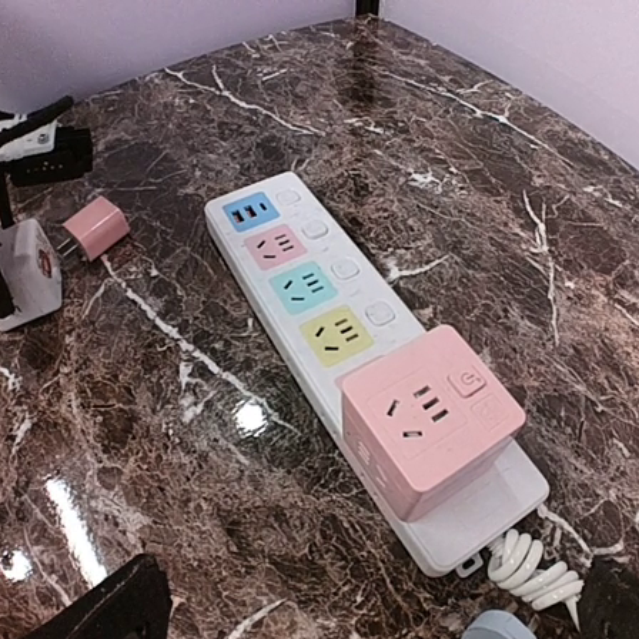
So to get the pink cube socket at (431, 412) to the pink plug at (93, 230), are we moving it closer to the camera or farther from the camera? Farther
If a person nudged the pink plug at (93, 230) into line with the gripper, toward which side of the image would they nudge it? Right
Given that the pink cube socket at (431, 412) won't move, must the white cube at (26, 273) go left or right to reach it? Right
up or down in the image to move the gripper away from the white cube at (26, 273)? Down
